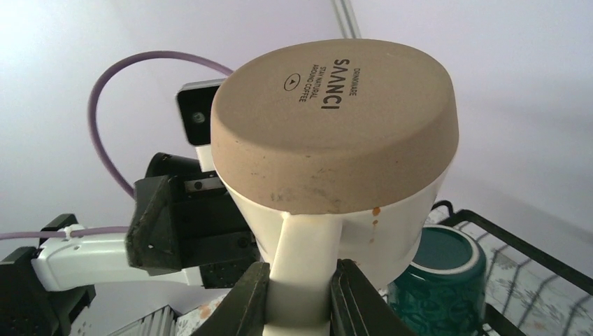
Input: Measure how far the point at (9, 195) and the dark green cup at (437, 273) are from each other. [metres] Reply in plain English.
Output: Straight-line distance, the point at (9, 195) to the dark green cup at (437, 273): 0.825 meters.
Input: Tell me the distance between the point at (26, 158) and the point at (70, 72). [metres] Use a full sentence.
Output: Taking depth into account, the point at (26, 158) and the point at (70, 72) are 0.206 meters apart.
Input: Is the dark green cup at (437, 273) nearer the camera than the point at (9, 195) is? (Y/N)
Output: Y
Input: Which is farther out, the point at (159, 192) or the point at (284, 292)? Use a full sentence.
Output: Between the point at (159, 192) and the point at (284, 292), the more distant from the lens is the point at (159, 192).
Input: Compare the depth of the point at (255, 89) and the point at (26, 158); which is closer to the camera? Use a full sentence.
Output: Out of the point at (255, 89) and the point at (26, 158), closest to the camera is the point at (255, 89).
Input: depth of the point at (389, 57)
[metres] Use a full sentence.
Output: The z-distance from the camera to the point at (389, 57) is 0.110 meters.
